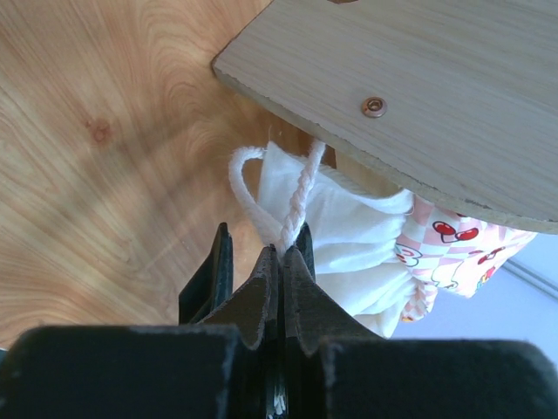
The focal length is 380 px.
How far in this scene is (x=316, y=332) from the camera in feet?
0.243

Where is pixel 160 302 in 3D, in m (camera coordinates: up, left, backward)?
(-0.078, 0.099, -0.316)

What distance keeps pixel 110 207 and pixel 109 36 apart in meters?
0.094

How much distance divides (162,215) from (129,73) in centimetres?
10.2

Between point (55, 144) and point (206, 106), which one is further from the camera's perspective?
point (206, 106)

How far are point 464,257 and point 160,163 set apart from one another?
20.7 cm

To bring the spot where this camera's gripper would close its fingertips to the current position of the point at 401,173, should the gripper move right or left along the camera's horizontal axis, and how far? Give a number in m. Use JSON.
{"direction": "right", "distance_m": 0.053}

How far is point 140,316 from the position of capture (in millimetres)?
304

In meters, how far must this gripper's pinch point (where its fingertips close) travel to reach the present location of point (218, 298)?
0.048

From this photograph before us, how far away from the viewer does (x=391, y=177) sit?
174 mm

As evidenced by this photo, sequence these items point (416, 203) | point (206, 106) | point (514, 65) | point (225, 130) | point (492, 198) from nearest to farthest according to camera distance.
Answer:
point (492, 198)
point (514, 65)
point (416, 203)
point (206, 106)
point (225, 130)

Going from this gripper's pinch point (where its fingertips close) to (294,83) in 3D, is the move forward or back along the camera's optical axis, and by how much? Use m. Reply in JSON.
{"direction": "forward", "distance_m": 0.049}

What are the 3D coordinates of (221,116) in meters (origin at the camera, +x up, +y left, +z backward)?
(0.062, 0.038, -0.251)

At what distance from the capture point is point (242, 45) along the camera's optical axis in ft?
0.715

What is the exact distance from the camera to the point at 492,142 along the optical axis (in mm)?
163

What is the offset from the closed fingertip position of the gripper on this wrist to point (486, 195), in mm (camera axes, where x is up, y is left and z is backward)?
(25, -85, -5)

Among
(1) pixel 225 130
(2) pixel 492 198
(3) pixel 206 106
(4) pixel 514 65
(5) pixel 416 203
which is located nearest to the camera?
(2) pixel 492 198

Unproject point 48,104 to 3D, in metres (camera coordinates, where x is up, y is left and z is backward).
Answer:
(0.045, 0.098, -0.161)

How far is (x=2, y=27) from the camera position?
0.442 feet

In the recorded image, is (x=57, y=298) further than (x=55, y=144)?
Yes

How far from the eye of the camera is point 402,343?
33 mm

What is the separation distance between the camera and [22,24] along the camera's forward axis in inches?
5.46

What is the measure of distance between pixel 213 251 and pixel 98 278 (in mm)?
100

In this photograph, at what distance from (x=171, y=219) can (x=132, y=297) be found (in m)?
0.068

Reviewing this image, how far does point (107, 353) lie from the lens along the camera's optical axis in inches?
1.28

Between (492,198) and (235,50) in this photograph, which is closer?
(492,198)

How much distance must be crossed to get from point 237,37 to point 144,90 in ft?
0.215
